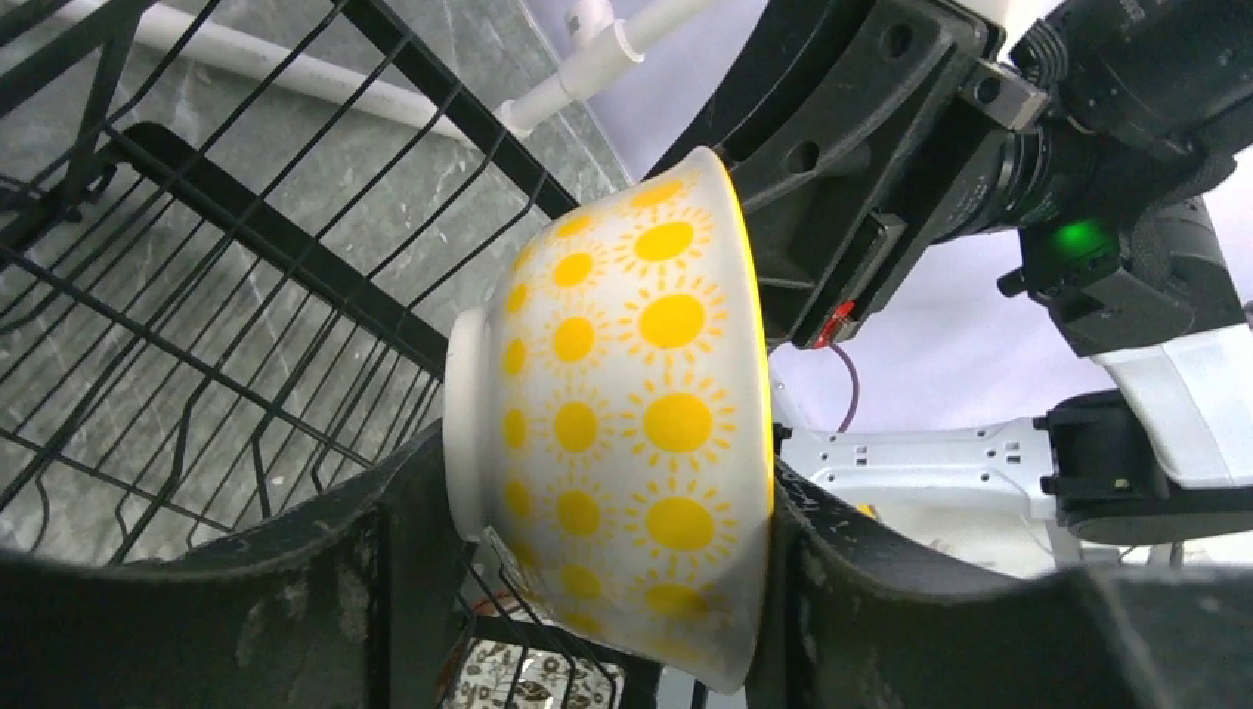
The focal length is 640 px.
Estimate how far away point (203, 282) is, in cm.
38.5
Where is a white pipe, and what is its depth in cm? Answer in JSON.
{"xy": [219, 48], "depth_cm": 39.4}
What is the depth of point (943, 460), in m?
0.478
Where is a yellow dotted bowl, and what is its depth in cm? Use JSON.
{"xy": [606, 395], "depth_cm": 10.2}
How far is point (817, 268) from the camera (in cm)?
19.0
